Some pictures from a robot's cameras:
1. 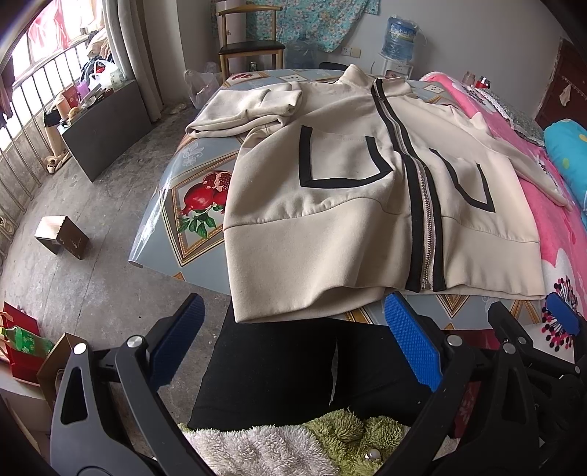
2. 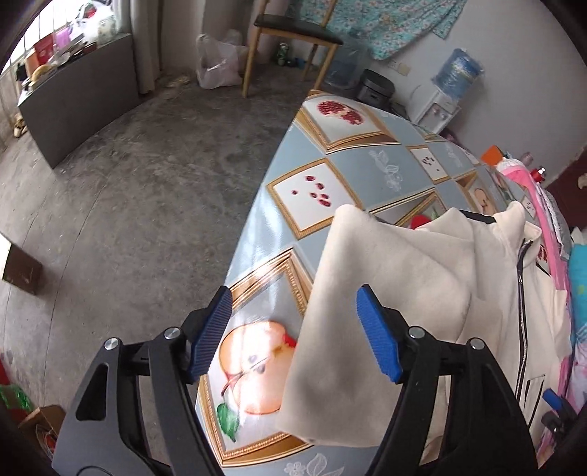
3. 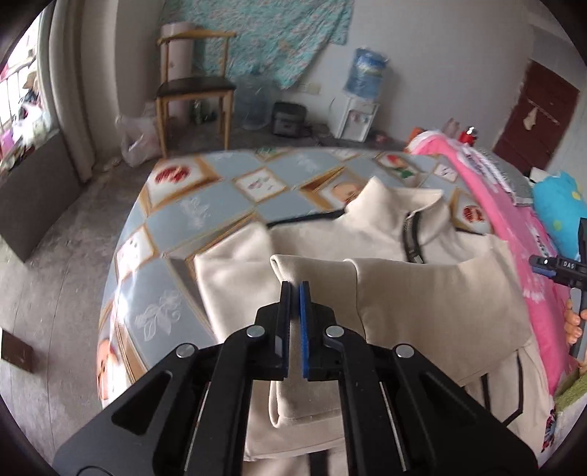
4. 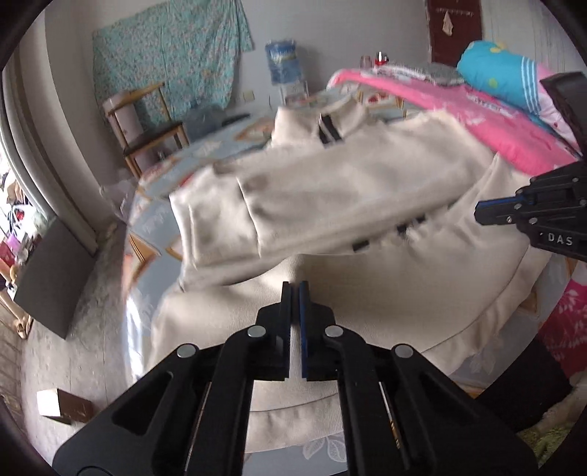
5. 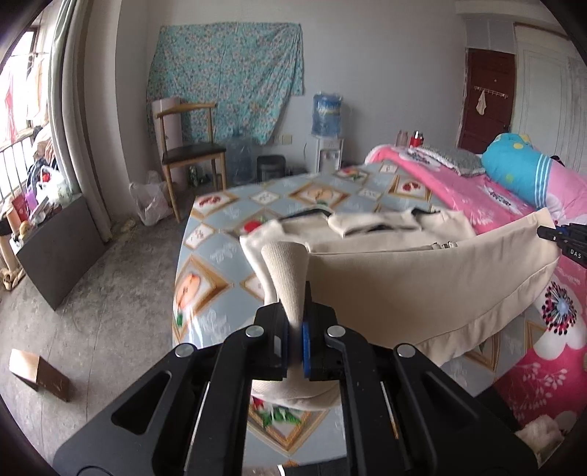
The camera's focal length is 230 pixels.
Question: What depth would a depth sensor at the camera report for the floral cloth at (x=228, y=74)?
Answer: Its depth is about 1.478 m.

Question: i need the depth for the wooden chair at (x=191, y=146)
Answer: Estimated at 1.349 m.

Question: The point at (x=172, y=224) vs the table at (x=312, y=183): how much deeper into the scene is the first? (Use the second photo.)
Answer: 0.417 m farther.

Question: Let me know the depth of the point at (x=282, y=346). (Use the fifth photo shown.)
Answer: It's roughly 0.076 m from the lens.

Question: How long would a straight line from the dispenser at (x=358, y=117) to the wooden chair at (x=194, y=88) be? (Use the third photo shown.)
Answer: It's about 1.188 m.

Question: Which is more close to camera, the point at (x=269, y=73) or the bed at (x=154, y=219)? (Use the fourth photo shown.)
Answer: Going with the bed at (x=154, y=219).

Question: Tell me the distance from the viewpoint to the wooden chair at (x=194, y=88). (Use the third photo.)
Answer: That's 0.838 m.

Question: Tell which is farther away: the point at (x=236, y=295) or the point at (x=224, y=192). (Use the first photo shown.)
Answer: The point at (x=224, y=192) is deeper.

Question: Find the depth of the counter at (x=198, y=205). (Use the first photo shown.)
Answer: Close to 0.253 m.

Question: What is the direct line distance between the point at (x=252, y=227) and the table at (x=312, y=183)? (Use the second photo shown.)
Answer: approx 0.065 m

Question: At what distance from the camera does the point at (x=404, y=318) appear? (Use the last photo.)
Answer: Its depth is about 0.135 m.

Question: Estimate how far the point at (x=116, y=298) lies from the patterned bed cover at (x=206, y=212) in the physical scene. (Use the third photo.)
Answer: Roughly 0.158 m.

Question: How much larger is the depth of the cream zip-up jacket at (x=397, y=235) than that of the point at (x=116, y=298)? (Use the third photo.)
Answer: It's 0.105 m farther away.

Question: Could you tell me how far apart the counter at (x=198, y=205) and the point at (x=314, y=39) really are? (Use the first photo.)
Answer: ~1.940 m

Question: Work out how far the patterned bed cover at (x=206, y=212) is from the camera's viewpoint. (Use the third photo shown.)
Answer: Approximately 0.276 m.

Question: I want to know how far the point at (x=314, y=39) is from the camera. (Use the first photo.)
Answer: Depth: 1.354 m.

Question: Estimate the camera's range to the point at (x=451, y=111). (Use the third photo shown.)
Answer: About 1.629 m.

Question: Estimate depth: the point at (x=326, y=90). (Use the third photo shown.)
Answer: Estimated at 1.522 m.

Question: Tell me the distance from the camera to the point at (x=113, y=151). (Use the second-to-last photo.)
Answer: Roughly 1.237 m from the viewpoint.

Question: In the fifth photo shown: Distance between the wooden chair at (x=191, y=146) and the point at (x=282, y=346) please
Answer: 1.589 m

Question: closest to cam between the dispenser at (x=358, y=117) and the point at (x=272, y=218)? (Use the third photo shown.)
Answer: The point at (x=272, y=218) sits closer.

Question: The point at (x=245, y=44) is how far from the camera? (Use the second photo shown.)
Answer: The point at (x=245, y=44) sits about 0.964 m away.

